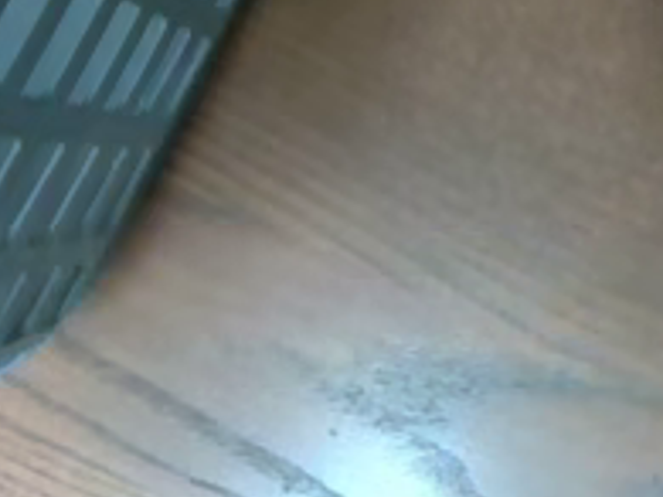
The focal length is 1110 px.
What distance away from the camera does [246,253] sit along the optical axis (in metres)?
0.39

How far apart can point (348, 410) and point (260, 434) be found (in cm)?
3.0

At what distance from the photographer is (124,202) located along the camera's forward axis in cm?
37.1

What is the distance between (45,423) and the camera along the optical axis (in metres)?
0.40

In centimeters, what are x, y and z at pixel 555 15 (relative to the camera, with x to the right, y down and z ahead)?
(7.4, -7.8, 36.1)

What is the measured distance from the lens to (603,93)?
0.36 metres

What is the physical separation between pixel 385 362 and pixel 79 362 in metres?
0.10

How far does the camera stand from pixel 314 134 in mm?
381

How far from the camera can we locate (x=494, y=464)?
0.37 meters

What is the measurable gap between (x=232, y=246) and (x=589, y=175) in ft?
0.40

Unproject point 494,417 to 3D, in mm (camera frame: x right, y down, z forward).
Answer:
(54, 56, 368)

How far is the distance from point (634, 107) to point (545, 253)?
0.06 m

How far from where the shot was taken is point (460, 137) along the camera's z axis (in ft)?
1.21

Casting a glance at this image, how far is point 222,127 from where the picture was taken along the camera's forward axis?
38.8 centimetres

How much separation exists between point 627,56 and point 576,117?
2.7 centimetres

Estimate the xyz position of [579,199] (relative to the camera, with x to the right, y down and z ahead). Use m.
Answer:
(0.082, -0.016, 0.360)

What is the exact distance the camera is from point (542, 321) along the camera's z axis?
1.193 ft
